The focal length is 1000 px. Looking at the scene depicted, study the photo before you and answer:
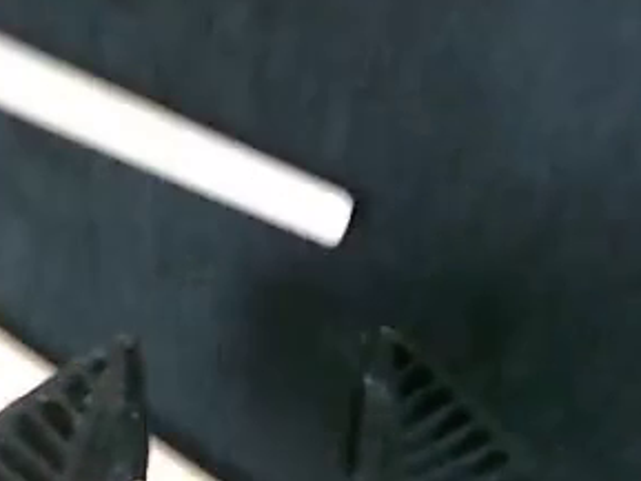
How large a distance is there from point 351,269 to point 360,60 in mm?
29

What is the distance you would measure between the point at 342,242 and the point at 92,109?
40 millimetres

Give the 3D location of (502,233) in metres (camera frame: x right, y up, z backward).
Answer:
(0.025, 0.001, -0.146)

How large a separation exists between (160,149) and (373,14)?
3.5 centimetres

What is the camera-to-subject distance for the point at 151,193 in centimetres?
14.2

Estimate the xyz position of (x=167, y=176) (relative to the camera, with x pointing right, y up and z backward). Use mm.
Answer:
(-22, 9, -141)

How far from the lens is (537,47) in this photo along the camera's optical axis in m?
0.142

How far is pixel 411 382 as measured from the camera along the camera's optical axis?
12.2 cm

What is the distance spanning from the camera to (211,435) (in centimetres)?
14.7

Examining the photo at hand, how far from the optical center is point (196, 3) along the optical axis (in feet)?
0.453

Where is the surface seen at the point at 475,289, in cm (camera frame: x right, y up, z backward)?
(2.2, -0.7, -14.7)

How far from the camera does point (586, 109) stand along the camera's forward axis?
0.473 feet

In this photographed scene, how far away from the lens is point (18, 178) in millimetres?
140

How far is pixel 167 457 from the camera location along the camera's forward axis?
0.483 feet

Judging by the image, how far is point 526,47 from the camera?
142mm

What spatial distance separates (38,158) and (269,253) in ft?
0.117

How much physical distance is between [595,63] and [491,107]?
0.015m

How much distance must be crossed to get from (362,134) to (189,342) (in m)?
0.039
